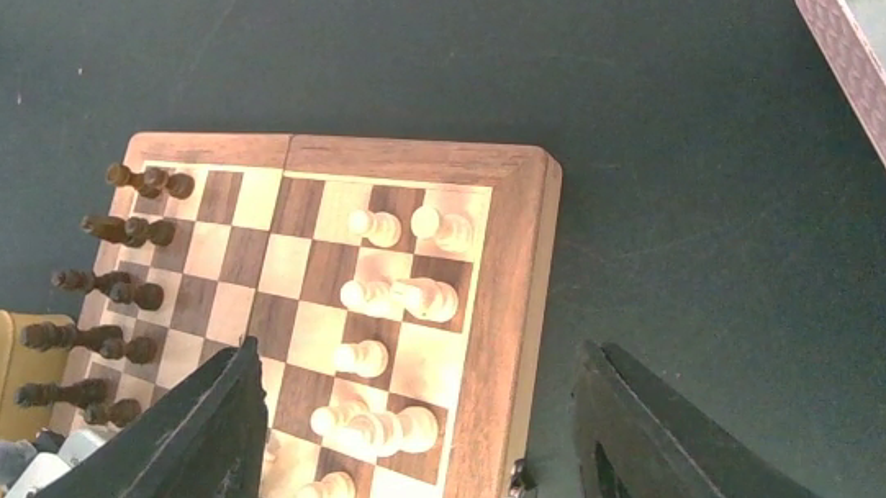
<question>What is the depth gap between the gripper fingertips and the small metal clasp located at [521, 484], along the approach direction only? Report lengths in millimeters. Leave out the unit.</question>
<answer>101</answer>
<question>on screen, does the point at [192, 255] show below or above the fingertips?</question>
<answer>Above.</answer>
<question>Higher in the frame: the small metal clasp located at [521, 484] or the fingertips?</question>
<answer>The fingertips.</answer>
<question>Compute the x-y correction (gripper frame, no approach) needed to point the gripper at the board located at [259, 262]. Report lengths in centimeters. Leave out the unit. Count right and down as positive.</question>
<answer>-8.0, 12.4</answer>
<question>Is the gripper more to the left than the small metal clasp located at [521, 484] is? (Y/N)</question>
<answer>Y.</answer>
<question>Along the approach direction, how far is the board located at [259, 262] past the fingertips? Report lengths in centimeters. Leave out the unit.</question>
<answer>20.6</answer>
